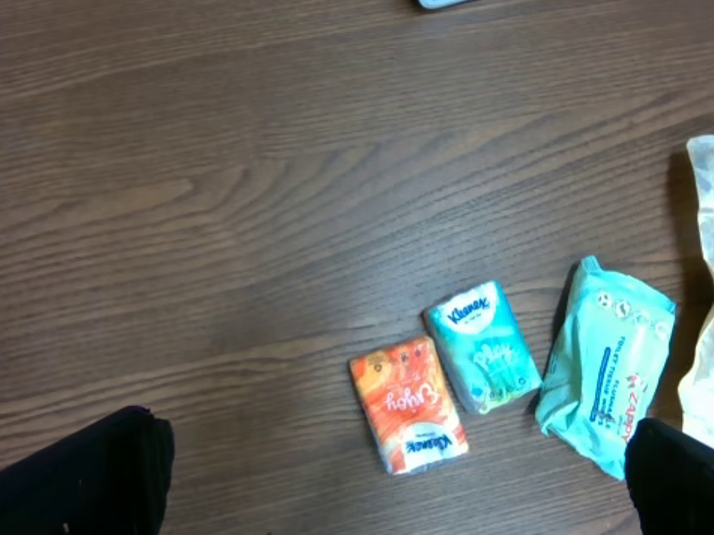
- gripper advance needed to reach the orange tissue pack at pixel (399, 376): 163 millimetres
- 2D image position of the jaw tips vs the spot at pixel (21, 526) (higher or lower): higher
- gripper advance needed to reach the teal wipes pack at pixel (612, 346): 190 millimetres
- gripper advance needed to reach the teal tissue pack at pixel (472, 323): 185 millimetres
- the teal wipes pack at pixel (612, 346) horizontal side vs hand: right
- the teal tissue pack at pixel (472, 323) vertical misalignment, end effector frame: 93 millimetres down
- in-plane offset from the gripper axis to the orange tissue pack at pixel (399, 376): 2 millimetres to the right, 116 millimetres down
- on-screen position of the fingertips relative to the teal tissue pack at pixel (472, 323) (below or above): below
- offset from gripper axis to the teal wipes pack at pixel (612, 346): 140 millimetres to the right, 113 millimetres down
